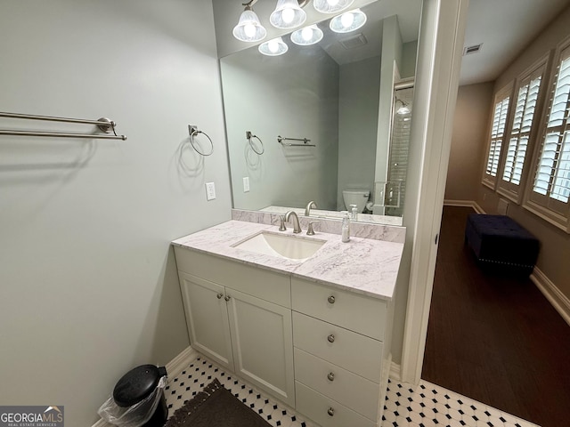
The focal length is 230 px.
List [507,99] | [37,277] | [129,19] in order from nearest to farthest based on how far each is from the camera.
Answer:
[37,277]
[129,19]
[507,99]

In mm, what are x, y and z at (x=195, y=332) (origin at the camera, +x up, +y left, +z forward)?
(-832, 626, 1617)

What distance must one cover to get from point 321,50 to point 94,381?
2.31 m

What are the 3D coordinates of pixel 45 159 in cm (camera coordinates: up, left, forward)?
(22, 98, 95)

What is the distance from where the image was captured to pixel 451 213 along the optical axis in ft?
17.8

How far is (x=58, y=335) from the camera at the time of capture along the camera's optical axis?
1.03 meters

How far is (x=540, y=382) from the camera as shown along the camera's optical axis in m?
1.41

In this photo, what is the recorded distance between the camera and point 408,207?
1.27 metres

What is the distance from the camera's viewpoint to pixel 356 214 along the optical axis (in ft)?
4.97

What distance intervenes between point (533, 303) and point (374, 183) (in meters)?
2.10

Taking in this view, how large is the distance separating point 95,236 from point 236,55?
1.46 meters

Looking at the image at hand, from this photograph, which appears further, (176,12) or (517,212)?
(517,212)

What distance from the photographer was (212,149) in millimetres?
1694

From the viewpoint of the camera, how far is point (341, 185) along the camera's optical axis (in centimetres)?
164

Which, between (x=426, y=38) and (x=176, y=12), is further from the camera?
(x=176, y=12)

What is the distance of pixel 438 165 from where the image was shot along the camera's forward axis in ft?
3.70

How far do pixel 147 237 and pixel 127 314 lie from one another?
0.43m

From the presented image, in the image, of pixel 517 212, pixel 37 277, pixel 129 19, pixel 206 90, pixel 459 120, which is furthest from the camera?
pixel 459 120

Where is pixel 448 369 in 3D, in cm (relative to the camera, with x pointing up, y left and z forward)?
(-104, -109, 154)

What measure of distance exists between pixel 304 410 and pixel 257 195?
142 centimetres

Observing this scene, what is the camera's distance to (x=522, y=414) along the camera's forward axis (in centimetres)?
125

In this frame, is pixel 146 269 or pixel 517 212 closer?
pixel 146 269

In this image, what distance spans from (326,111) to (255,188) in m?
0.80
